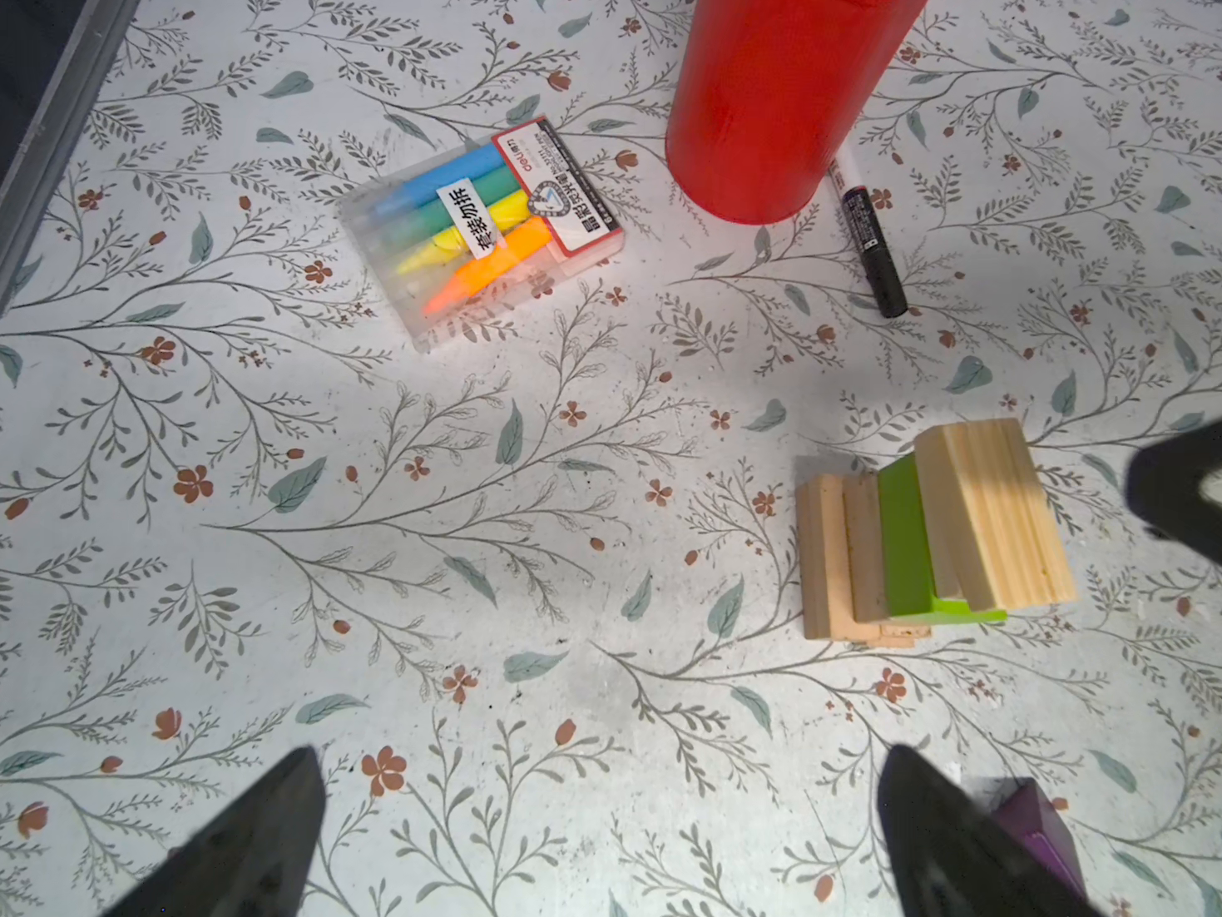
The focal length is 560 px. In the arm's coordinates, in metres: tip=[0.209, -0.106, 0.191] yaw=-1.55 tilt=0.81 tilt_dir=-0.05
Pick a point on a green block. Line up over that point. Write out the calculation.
Green block: at (907, 551)
Where the gripper would land: (564, 715)
Offset right in the image ≈ 0.133 m
Offset up in the image ≈ 0.060 m
Image right, in the arm's axes = (cos(yaw), sin(yaw)) = (cos(-1.55), sin(-1.55)) = (0.021, -1.000)
Image up, in the arm's axes = (-sin(yaw), cos(yaw)) = (1.000, 0.021)
Move = offset right × image right + offset up × image up = 0.133 × (0.021, -1.000) + 0.060 × (1.000, 0.021) = (0.063, -0.132) m
Target = tip + move = (0.209, -0.106) + (0.063, -0.132) = (0.272, -0.238) m
Length of the move = √(0.063² + (-0.132)²) = 0.146 m
Lined up before moving (within 0.02 m)? 0.146 ≥ 0.02, so no
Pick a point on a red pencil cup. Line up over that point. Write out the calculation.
Red pencil cup: at (801, 27)
Where the gripper would land: (564, 715)
Offset right in the image ≈ 0.100 m
Offset up in the image ≈ 0.275 m
Image right, in the arm's axes = (cos(yaw), sin(yaw)) = (cos(-1.55), sin(-1.55)) = (0.021, -1.000)
Image up, in the arm's axes = (-sin(yaw), cos(yaw)) = (1.000, 0.021)
Move = offset right × image right + offset up × image up = 0.100 × (0.021, -1.000) + 0.275 × (1.000, 0.021) = (0.277, -0.094) m
Target = tip + move = (0.209, -0.106) + (0.277, -0.094) = (0.486, -0.200) m
Length of the move = √(0.277² + (-0.094)²) = 0.293 m
Lined up before moving (within 0.02 m)? 0.293 ≥ 0.02, so no
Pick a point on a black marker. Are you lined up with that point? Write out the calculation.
Black marker: at (862, 225)
Where the gripper would land: (564, 715)
Offset right in the image ≈ 0.182 m
Offset up in the image ≈ 0.264 m
Image right, in the arm's axes = (cos(yaw), sin(yaw)) = (cos(-1.55), sin(-1.55)) = (0.021, -1.000)
Image up, in the arm's axes = (-sin(yaw), cos(yaw)) = (1.000, 0.021)
Move = offset right × image right + offset up × image up = 0.182 × (0.021, -1.000) + 0.264 × (1.000, 0.021) = (0.268, -0.176) m
Target = tip + move = (0.209, -0.106) + (0.268, -0.176) = (0.477, -0.282) m
Length of the move = √(0.268² + (-0.176)²) = 0.321 m
Lined up (within 0.02 m)? 0.321 ≥ 0.02, so no
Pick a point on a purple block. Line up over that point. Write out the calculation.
Purple block: at (1028, 815)
Where the gripper would land: (564, 715)
Offset right in the image ≈ 0.211 m
Offset up in the image ≈ -0.040 m
Image right, in the arm's axes = (cos(yaw), sin(yaw)) = (cos(-1.55), sin(-1.55)) = (0.021, -1.000)
Image up, in the arm's axes = (-sin(yaw), cos(yaw)) = (1.000, 0.021)
Move = offset right × image right + offset up × image up = 0.211 × (0.021, -1.000) + (-0.040) × (1.000, 0.021) = (-0.036, -0.212) m
Target = tip + move = (0.209, -0.106) + (-0.036, -0.212) = (0.173, -0.318) m
Length of the move = √((-0.036)² + (-0.212)²) = 0.215 m
Lined up before moving (within 0.02 m)? 0.215 ≥ 0.02, so no
